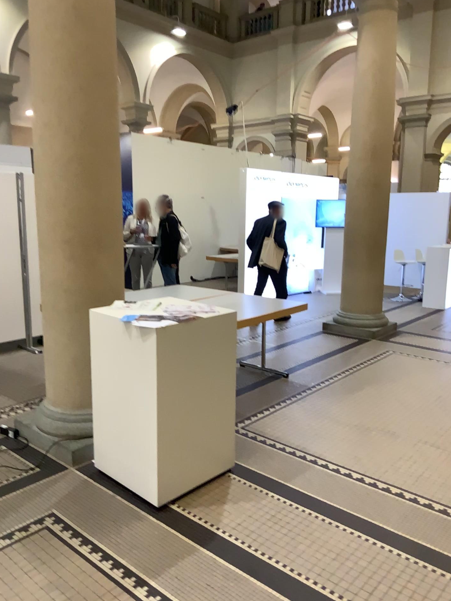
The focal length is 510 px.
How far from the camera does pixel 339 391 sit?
4395 millimetres

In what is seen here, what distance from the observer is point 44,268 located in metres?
3.22

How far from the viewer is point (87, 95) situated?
2.99 m

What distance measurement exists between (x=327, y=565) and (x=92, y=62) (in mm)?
2969

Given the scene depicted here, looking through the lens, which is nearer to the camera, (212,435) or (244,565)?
(244,565)

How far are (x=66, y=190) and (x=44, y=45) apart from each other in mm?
832

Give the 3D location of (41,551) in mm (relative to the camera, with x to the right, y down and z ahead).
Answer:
(-846, 1157, 2341)

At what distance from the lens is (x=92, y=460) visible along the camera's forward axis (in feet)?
10.3

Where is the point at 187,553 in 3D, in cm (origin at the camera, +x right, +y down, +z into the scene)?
(-18, 116, 233)

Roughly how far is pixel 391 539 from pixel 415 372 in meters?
2.63

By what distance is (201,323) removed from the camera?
2726 millimetres

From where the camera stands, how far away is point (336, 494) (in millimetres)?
2839

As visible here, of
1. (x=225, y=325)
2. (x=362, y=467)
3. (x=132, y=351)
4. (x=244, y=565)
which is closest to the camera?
(x=244, y=565)

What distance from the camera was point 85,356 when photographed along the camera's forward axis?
129 inches

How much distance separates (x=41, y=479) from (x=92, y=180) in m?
1.80

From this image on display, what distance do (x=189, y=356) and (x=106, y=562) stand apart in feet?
3.38

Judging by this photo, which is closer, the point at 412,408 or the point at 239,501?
the point at 239,501

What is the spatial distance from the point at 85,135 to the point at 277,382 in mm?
2705

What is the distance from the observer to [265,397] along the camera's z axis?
4.29m

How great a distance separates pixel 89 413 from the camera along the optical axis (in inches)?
131

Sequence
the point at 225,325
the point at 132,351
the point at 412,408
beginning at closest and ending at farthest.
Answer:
the point at 132,351 < the point at 225,325 < the point at 412,408

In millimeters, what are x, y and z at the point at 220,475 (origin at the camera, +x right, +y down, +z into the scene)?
(-31, 1035, 3002)

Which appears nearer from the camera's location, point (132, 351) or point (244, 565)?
point (244, 565)
